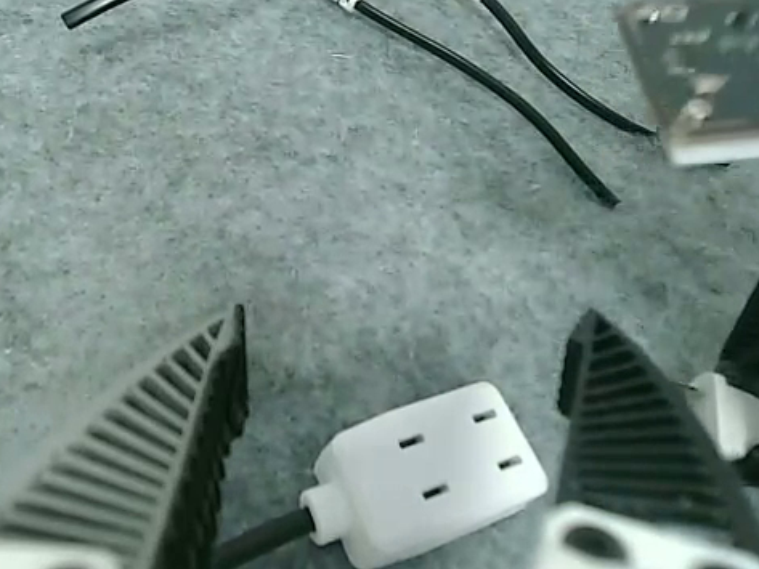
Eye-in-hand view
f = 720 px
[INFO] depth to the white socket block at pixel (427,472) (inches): 6.6
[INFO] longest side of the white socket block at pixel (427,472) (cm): 5.7
